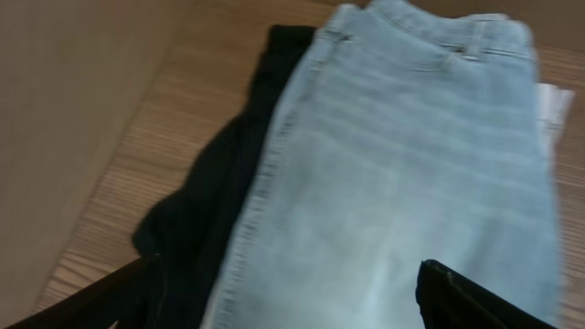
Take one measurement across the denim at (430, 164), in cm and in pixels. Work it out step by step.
Real span ~ 22.7 cm
Endpoints: (260, 164), (547, 164)
Apparent span = 547 - 260 = 287 px
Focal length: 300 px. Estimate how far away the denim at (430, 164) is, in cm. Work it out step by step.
Distance from the camera = focal length * real span / apparent span = 300 * 22.7 / 287 = 23.7 cm
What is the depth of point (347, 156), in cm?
23.0
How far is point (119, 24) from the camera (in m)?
0.281
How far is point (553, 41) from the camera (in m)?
0.331
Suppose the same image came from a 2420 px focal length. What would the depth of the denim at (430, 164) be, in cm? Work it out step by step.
Distance from the camera = focal length * real span / apparent span = 2420 * 22.7 / 287 = 191.4 cm
